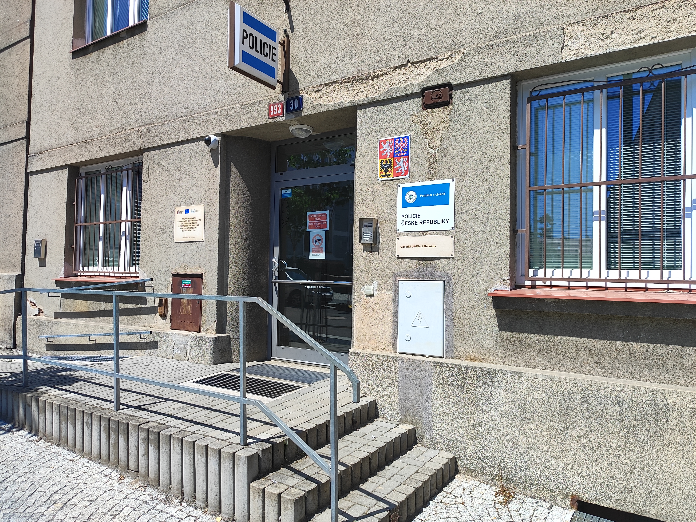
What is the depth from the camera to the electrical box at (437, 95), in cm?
393.3
